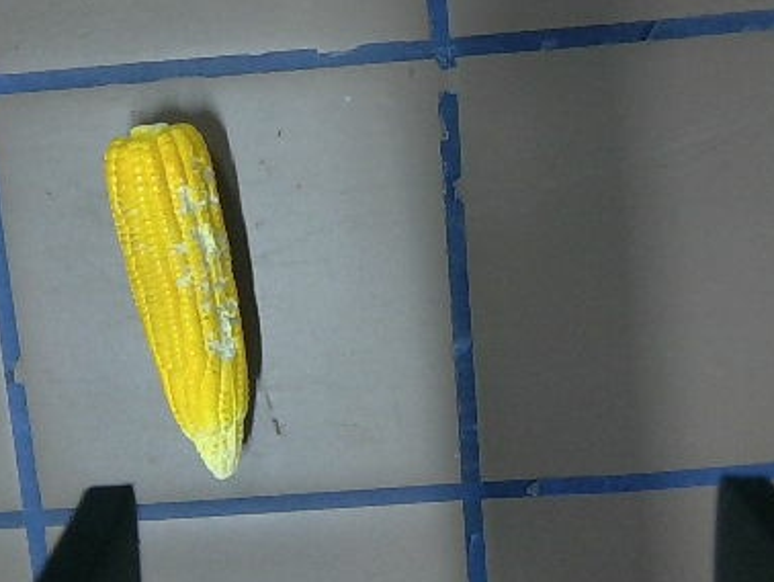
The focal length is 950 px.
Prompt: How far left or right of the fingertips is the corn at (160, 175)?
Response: To be in line with the corn at (160, 175), the fingertips should slide 3.9 inches left.

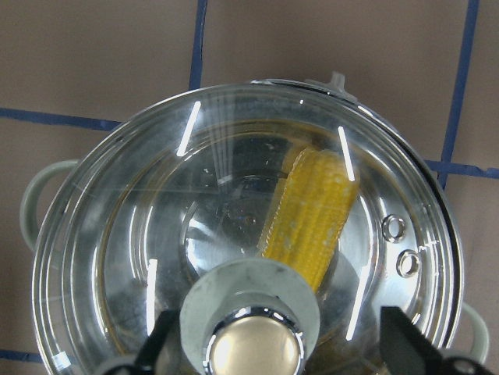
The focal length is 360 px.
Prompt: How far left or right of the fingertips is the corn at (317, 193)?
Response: To be in line with the corn at (317, 193), the fingertips should slide 1.3 inches right.

